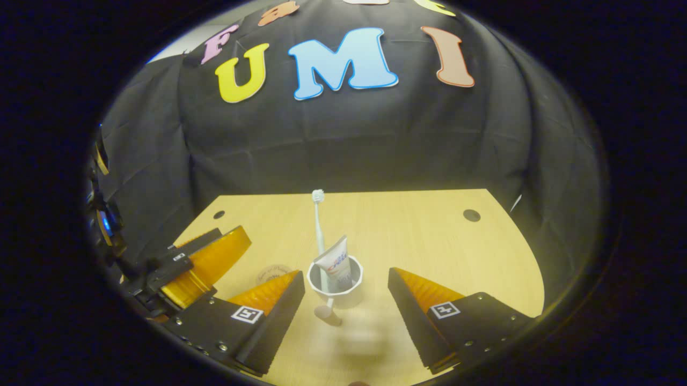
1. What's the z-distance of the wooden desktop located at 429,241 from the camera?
The z-distance from the camera to the wooden desktop located at 429,241 is 34.3 centimetres.
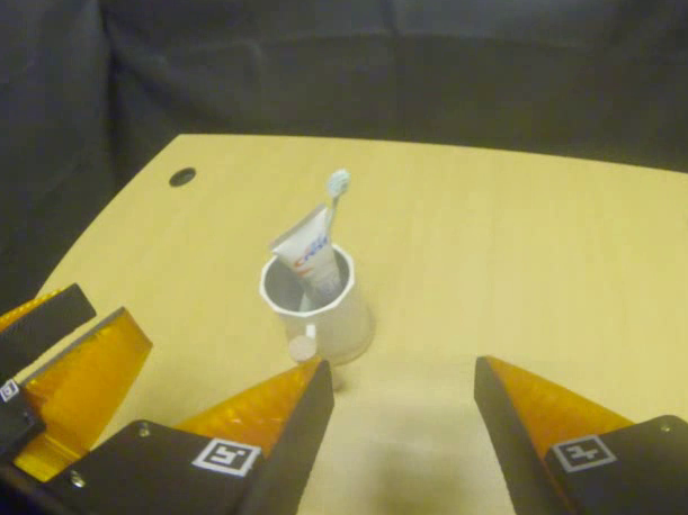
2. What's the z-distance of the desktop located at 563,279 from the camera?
The z-distance from the camera to the desktop located at 563,279 is 35.1 centimetres.
